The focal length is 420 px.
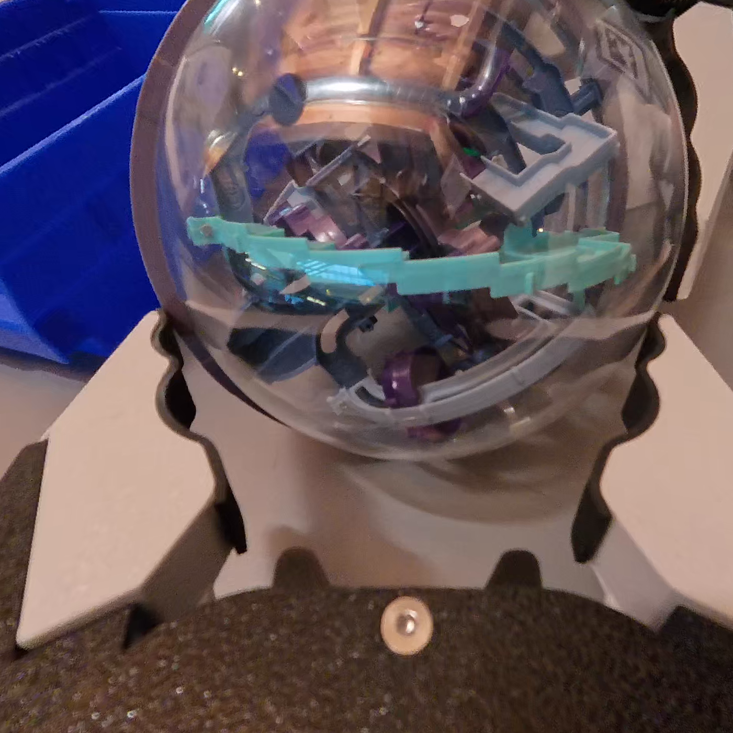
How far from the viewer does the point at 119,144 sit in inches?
7.68

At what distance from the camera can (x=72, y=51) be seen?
1.154ft

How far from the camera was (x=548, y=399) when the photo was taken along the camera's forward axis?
0.102 metres

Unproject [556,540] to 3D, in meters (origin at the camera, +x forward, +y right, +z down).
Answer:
(0.154, 0.071, 0.063)

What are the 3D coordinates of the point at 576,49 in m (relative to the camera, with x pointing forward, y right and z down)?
(0.085, 0.048, -0.072)

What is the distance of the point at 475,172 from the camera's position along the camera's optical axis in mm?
86

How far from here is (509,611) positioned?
52 mm

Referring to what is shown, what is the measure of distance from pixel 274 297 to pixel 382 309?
0.025 meters

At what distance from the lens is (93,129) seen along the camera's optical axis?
182mm

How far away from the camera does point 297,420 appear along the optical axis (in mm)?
118

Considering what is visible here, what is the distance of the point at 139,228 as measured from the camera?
0.108 m

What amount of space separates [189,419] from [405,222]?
70 millimetres

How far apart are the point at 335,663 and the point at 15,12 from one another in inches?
18.36

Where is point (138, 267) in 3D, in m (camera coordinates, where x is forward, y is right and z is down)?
(0.229, -0.116, -0.053)

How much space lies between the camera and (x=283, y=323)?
0.101m

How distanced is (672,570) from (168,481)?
0.079 metres

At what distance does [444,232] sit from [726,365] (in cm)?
17.5
